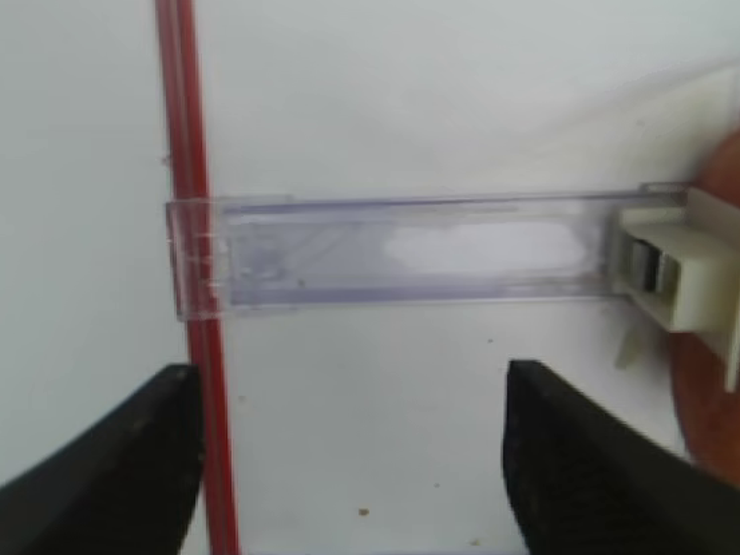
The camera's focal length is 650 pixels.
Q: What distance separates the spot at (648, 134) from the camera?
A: roughly 194 mm
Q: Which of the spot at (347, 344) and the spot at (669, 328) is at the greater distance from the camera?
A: the spot at (347, 344)
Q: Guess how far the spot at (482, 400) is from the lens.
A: roughly 226 mm
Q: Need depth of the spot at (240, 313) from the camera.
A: roughly 214 mm
